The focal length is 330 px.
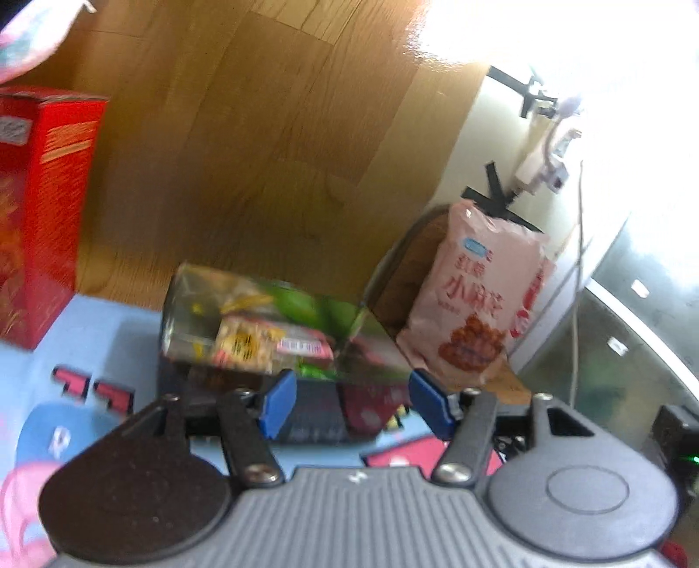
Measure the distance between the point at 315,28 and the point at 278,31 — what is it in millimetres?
34

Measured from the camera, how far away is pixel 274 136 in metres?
0.268

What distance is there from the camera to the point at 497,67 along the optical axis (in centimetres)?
30.8

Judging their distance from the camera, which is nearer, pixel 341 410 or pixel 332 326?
pixel 341 410

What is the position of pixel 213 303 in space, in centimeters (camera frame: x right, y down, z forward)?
(-11.5, 0.2, 24.1)

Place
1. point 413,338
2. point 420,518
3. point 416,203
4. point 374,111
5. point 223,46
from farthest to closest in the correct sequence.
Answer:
point 413,338
point 416,203
point 374,111
point 223,46
point 420,518

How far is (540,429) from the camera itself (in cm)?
6.8

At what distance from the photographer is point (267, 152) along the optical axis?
0.909 feet

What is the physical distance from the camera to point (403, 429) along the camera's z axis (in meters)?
0.327

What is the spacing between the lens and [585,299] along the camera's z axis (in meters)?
0.537

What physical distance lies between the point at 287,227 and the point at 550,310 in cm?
55.0

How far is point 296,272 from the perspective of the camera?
381 mm

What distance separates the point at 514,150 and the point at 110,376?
545 millimetres

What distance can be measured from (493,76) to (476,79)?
46mm

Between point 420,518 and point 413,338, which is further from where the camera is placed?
point 413,338

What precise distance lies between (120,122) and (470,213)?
401mm

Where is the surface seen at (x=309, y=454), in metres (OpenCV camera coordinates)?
(-0.040, 0.127, 0.245)

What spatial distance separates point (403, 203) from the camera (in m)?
0.359

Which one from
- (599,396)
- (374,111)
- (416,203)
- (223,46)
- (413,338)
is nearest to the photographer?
(223,46)

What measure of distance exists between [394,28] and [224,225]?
27.0cm

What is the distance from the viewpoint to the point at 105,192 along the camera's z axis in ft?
0.771

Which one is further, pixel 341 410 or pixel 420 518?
pixel 341 410

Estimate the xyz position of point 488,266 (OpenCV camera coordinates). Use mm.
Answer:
(169, -43, 395)
